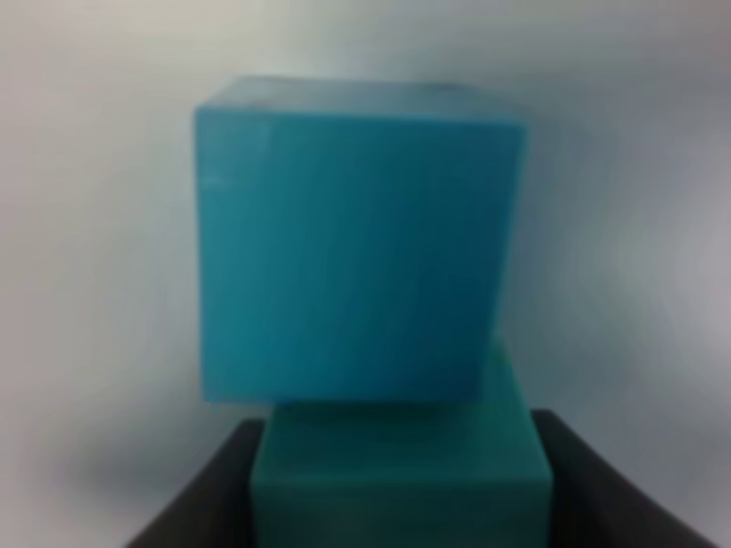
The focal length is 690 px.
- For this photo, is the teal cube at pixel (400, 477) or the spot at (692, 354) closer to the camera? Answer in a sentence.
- Of the two, the teal cube at pixel (400, 477) and the spot at (692, 354), the one nearest the camera is the teal cube at pixel (400, 477).
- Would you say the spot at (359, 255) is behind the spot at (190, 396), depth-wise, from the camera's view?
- No
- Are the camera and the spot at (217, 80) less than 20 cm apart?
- Yes
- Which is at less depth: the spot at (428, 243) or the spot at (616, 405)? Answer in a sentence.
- Checking the spot at (428, 243) against the spot at (616, 405), the one with less depth is the spot at (428, 243).
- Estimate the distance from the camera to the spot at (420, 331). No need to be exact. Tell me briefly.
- The depth of the spot at (420, 331) is 10 cm.
